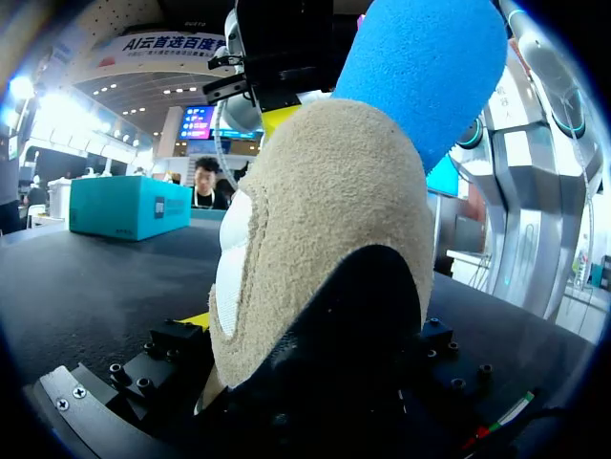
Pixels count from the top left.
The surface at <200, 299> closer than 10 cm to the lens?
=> Nope.
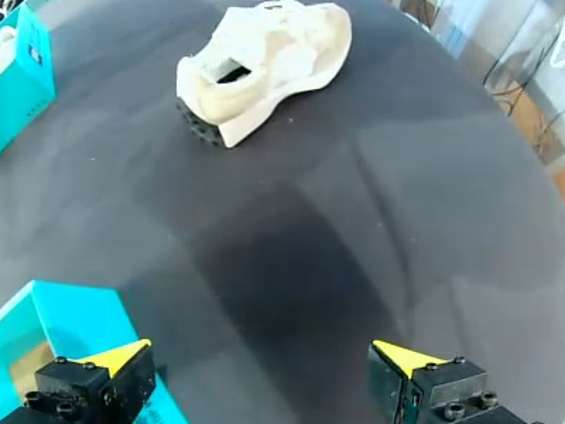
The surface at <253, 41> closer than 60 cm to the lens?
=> Yep.
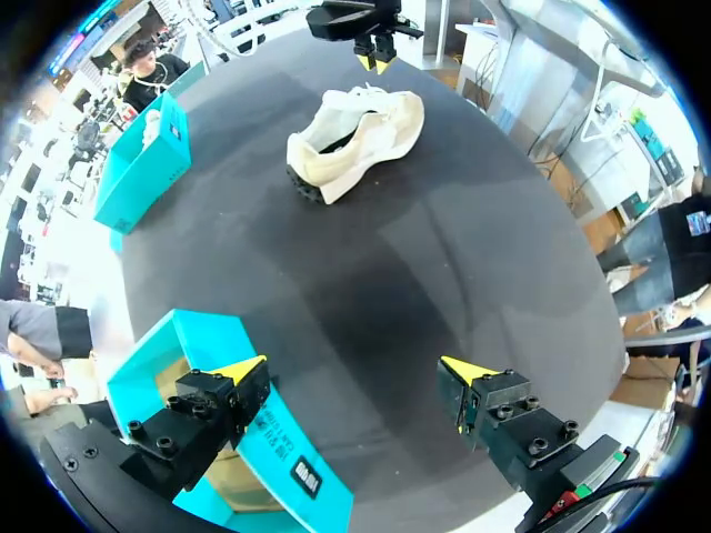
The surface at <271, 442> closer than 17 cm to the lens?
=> Nope.
